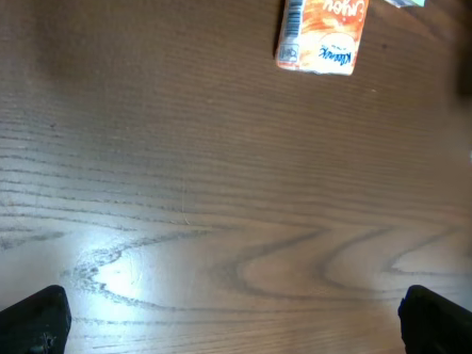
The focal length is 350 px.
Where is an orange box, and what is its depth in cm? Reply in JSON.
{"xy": [325, 13], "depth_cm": 22.0}
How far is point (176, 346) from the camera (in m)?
0.30
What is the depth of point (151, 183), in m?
0.24
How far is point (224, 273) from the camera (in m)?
0.30
